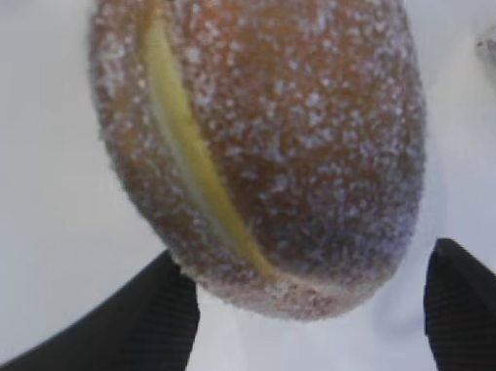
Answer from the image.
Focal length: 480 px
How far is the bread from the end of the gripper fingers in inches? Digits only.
2
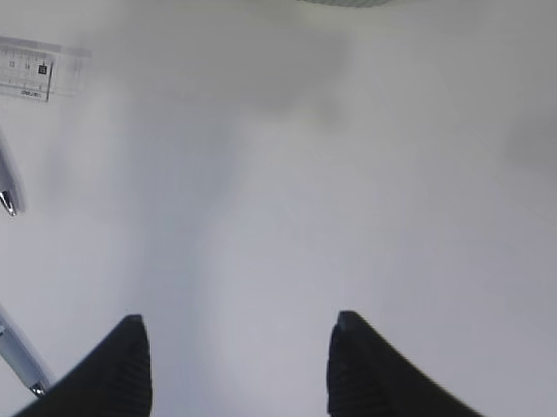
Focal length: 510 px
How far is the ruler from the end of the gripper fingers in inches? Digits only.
10
